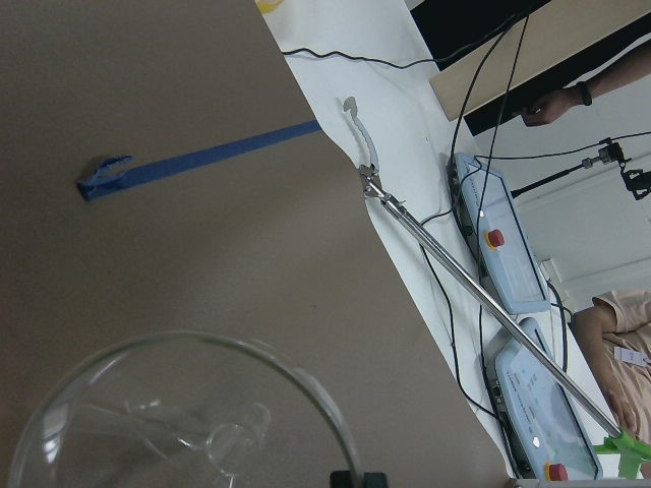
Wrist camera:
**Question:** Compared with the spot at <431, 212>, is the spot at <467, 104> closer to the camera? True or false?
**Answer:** False

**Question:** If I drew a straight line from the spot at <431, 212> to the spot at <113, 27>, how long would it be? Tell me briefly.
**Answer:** About 0.564 m.

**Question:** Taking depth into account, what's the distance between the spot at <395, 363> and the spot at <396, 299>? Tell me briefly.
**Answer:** Looks like 0.056 m.

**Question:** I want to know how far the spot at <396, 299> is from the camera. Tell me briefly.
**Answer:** I'd say 0.398 m.

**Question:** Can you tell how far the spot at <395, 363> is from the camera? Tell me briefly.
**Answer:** That's 0.366 m.

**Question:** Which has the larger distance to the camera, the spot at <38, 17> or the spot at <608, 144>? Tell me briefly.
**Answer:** That would be the spot at <608, 144>.

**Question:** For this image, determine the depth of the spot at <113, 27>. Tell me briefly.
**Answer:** Around 0.277 m.

